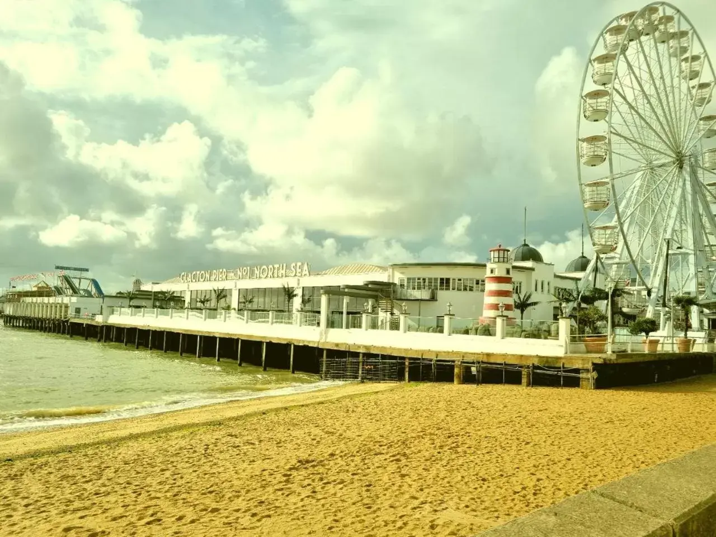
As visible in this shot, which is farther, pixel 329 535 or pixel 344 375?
pixel 344 375

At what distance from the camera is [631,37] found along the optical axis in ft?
108

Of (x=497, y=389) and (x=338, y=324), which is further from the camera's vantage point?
(x=338, y=324)

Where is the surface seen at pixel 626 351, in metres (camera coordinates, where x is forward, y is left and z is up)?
(23.80, -11.62, -3.57)

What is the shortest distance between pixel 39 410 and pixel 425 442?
56.1 ft

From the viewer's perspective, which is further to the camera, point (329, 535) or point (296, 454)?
point (296, 454)

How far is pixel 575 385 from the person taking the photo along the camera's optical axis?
867 inches

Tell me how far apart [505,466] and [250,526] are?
4772 mm

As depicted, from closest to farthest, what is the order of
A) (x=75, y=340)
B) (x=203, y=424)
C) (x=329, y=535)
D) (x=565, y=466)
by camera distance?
(x=329, y=535) < (x=565, y=466) < (x=203, y=424) < (x=75, y=340)

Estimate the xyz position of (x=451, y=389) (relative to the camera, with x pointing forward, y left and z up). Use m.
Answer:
(21.52, -3.64, -4.71)

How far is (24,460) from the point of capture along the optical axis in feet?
40.3

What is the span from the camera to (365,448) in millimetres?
11523

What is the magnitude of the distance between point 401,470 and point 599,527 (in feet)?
23.9

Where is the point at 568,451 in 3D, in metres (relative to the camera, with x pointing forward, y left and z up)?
(10.91, -4.16, -3.62)

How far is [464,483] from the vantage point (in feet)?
28.9

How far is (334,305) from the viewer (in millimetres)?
55656

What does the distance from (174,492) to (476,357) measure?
17.1 metres

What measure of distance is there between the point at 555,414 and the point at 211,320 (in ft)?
120

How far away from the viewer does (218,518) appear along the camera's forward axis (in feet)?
25.3

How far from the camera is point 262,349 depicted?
144 ft

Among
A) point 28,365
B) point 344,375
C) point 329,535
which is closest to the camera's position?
point 329,535

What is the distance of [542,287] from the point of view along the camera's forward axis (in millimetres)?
47594

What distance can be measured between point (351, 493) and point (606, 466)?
4660 millimetres
